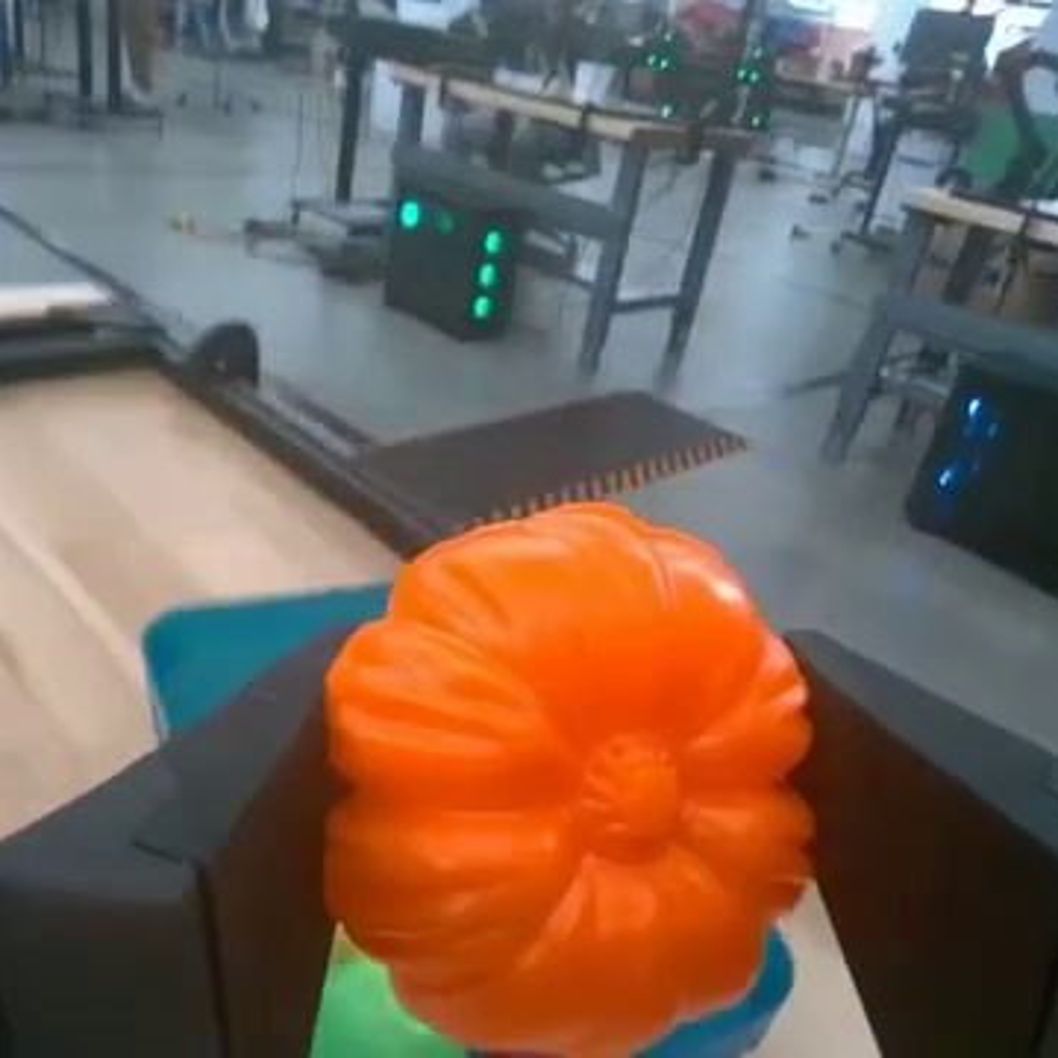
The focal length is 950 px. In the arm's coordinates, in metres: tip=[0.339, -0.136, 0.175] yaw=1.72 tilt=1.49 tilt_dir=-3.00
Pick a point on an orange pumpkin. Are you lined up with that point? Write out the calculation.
Orange pumpkin: at (571, 780)
Going straight down, the gripper lands at: (551, 683)
Offset right in the image ~ -0.002 m
Offset up in the image ~ -0.026 m
Image right, in the arm's axes = (cos(yaw), sin(yaw)) = (cos(1.72), sin(1.72)) = (-0.149, 0.989)
Image up, in the arm's axes = (-sin(yaw), cos(yaw)) = (-0.989, -0.149)
Move = offset right * image right + offset up * image up = -0.002 * (-0.149, 0.989) + (-0.026) * (-0.989, -0.149) = (0.026, 0.002) m
Target = tip + move = (0.339, -0.136) + (0.026, 0.002) = (0.365, -0.134) m
Length of the move = sqrt(0.026**2 + 0.002**2) = 0.026 m
Lined up (within 0.02 m)? 0.026 >= 0.02, so no
